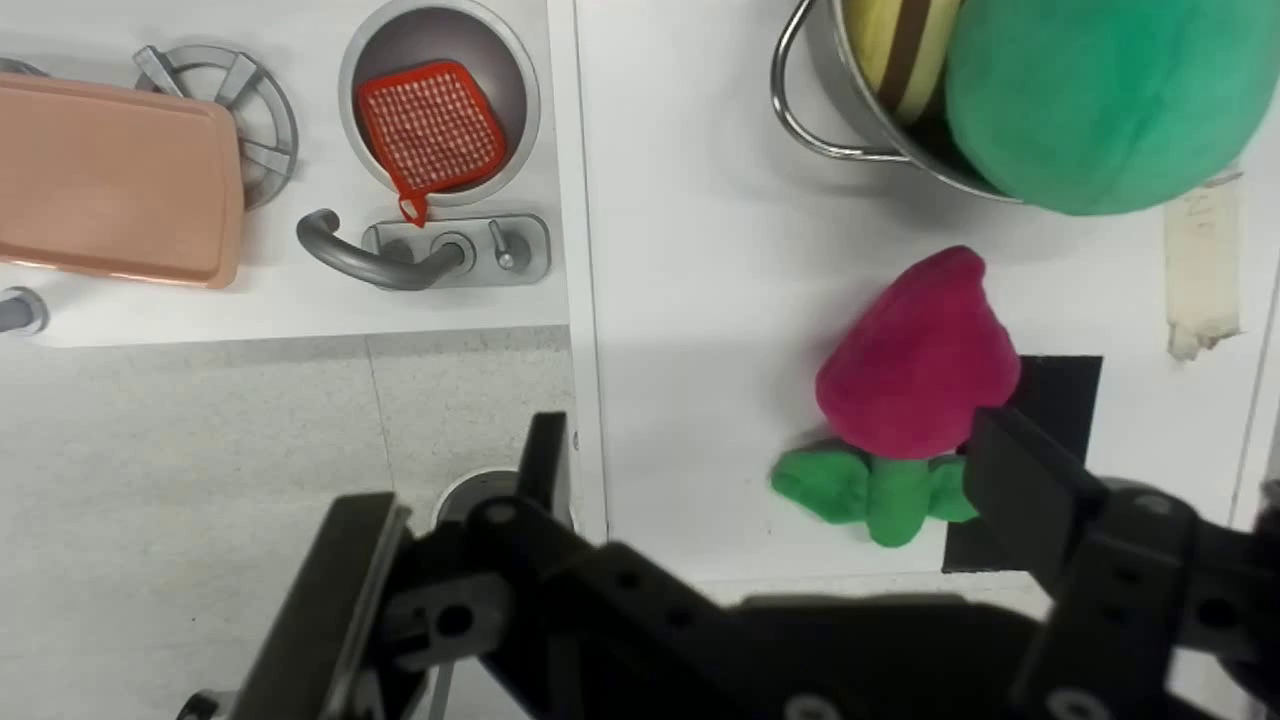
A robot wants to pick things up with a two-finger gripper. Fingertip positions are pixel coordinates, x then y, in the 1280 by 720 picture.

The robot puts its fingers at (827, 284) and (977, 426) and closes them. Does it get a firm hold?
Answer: Yes

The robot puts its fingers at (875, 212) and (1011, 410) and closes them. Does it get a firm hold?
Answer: Yes

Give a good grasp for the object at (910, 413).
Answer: [[832, 284], [971, 416]]

